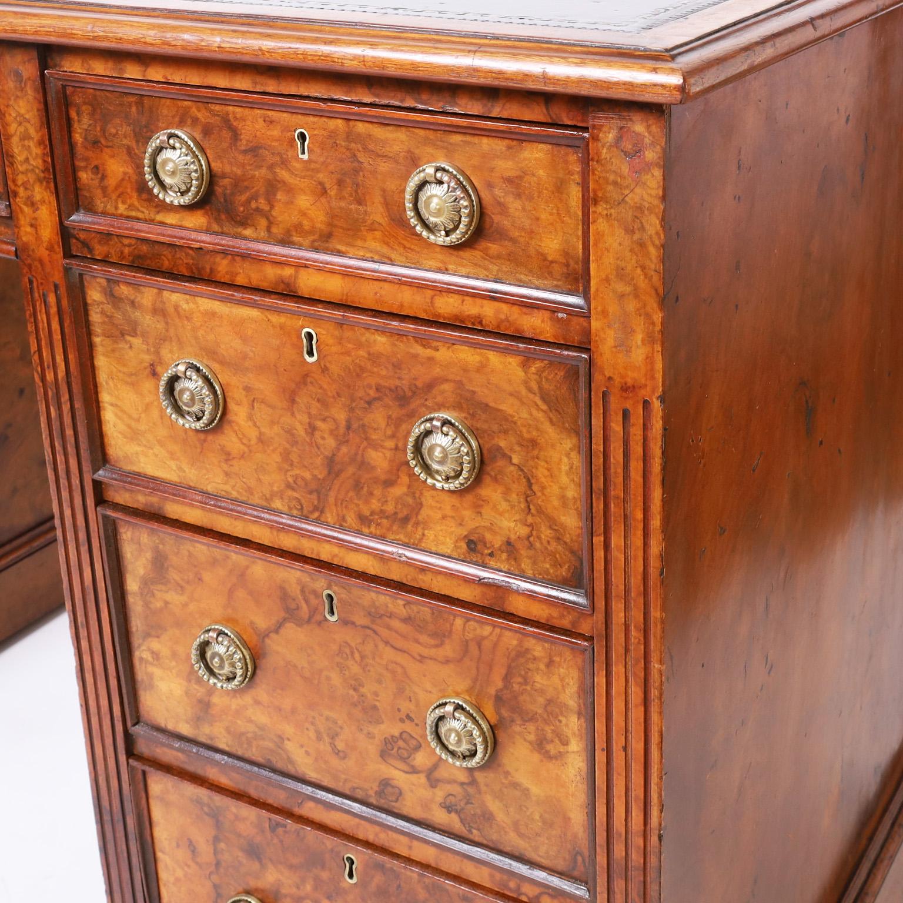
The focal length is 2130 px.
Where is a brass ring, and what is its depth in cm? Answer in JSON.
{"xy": [441, 204], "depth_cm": 126.2}
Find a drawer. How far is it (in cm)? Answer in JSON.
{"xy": [330, 183], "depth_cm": 131.5}
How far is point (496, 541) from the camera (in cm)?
134.4
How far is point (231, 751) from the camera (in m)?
1.55
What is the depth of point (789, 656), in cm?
146.7
